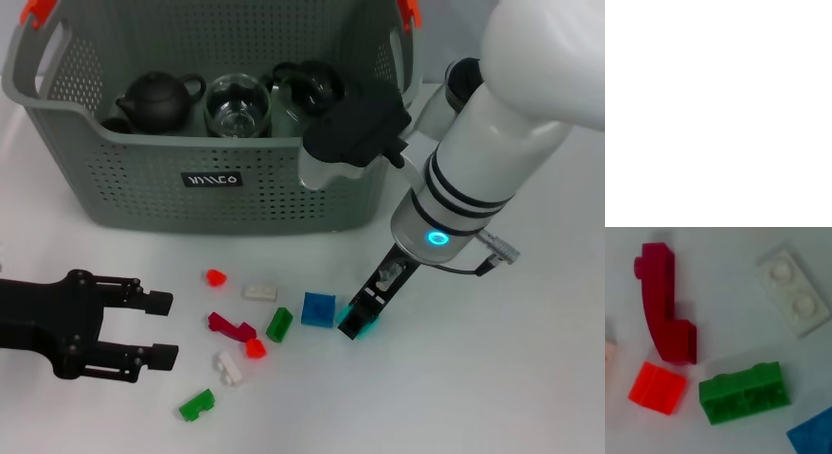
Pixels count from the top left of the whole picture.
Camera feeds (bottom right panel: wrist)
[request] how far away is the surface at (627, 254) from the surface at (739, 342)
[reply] About 60 mm.
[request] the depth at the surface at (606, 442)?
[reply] It's about 228 mm away.
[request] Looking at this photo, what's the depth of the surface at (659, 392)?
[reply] Around 218 mm.
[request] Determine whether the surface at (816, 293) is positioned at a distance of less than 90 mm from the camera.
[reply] no
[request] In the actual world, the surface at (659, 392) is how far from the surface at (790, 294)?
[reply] Straight line: 62 mm.
